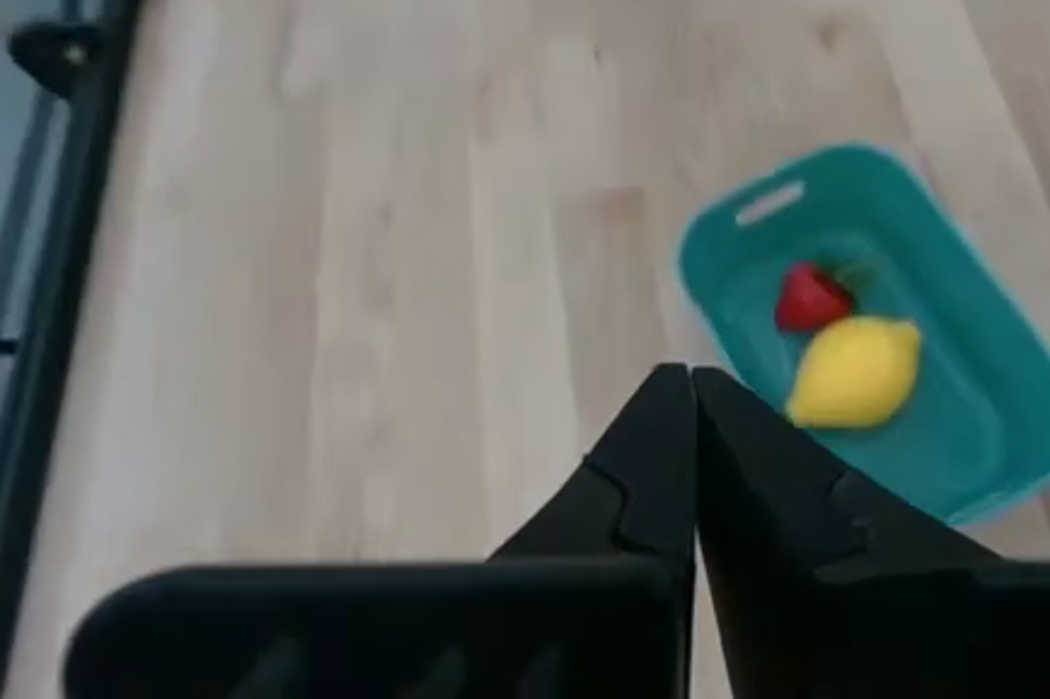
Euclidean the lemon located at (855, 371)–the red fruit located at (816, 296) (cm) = 4
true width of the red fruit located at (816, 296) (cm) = 3
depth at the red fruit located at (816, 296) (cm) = 33
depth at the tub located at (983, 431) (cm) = 32
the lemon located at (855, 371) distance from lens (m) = 0.31
